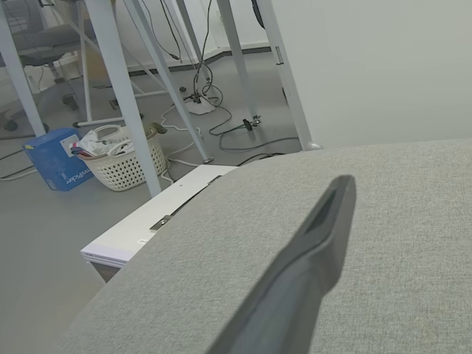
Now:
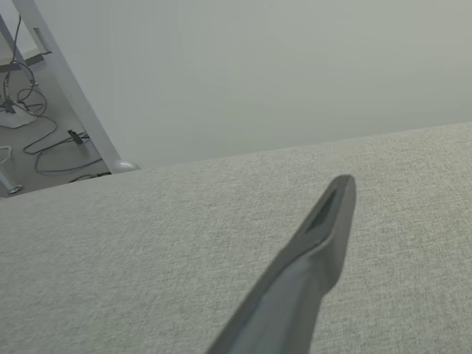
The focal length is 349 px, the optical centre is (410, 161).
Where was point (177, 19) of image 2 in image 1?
[371, 45]
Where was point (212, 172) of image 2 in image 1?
[412, 150]
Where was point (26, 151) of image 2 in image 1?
[211, 132]
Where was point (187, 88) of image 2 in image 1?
[368, 93]
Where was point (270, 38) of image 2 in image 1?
[433, 60]
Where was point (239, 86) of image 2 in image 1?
[404, 94]
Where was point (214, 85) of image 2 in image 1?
[387, 92]
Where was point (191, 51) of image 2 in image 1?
[376, 68]
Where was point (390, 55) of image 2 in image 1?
out of view
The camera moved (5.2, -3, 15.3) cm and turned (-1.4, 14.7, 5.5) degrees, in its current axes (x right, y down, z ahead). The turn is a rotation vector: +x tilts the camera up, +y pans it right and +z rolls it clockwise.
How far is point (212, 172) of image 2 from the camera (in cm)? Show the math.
In image 1: (412, 150)
Lens distortion: small
Without the rotation = (412, 150) rotated by (1.4, -14.7, -5.5) degrees = (319, 145)
Disparity in x = 319 − 212 = 107 px
Pixels from centre = 319 − 410 = -91 px
Depth = (focal length × move right − pixels from centre × move ahead) / disparity = (349 × 5.2 − (-91) × 15.3) / 107 = (1814.8 − (-1392.3)) / 107 = 3207.1 / 107 = 30.0 cm
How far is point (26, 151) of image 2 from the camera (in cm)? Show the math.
In image 1: (211, 132)
Lens distortion: too large to triangulate
Depth ≈ 119.9 cm
